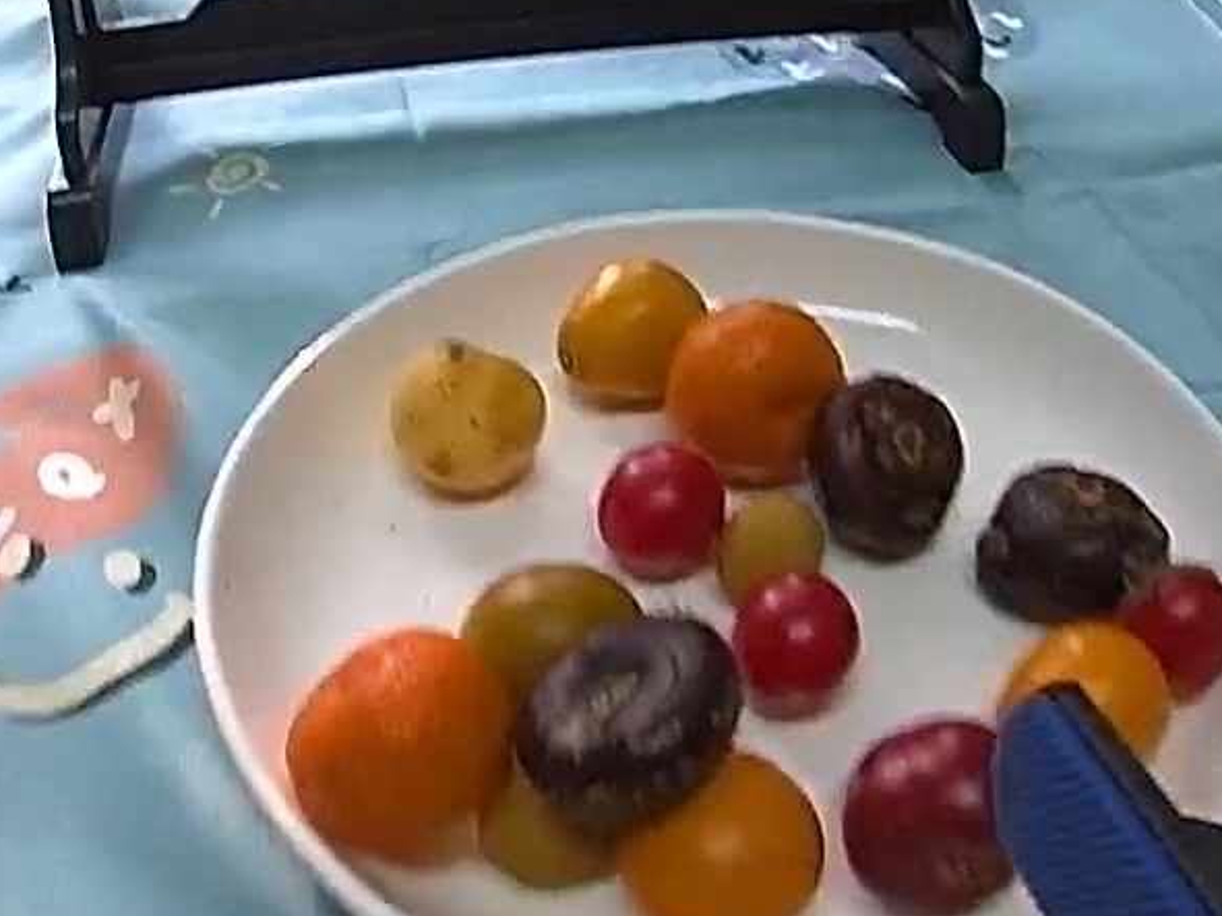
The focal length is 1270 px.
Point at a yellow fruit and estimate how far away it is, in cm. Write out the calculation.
Pixel: (466, 412)
Edges: (392, 399), (537, 447)
Size in the image = sqrt((537 - 392)^2 + (447 - 399)^2) = 153 px
True size: about 3.8 cm
Distance from the camera = focal length * true size / size in the image = 1270 * 3.8 / 153 = 31.5 cm
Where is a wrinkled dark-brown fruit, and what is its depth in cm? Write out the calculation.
Pixel: (627, 720)
Edges: (542, 794), (724, 643)
Size in the image = sqrt((724 - 542)^2 + (794 - 643)^2) = 236 px
True size: about 4.1 cm
Distance from the camera = focal length * true size / size in the image = 1270 * 4.1 / 236 = 22.1 cm
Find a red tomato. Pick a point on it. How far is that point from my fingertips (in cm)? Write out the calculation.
Where the fingertips would meet: pixel (482, 661), depth: about 13.1 cm
Red tomato: pixel (662, 505), depth: about 29.2 cm
Forward = object depth - fingertip depth = 29.2 - 13.1 = 16.1 cm
Right of the fingertips: about 4.1 cm
Down from the fingertips: about 0.6 cm
Distance = sqrt(forward^2 + right^2 + down^2) = sqrt(16.1^2 + 4.1^2 + 0.6^2) = 16.6 cm
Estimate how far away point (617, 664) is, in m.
0.222
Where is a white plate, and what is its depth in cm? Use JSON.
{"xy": [317, 553], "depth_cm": 30.3}
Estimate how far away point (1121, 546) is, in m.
0.267
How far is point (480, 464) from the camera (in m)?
0.315
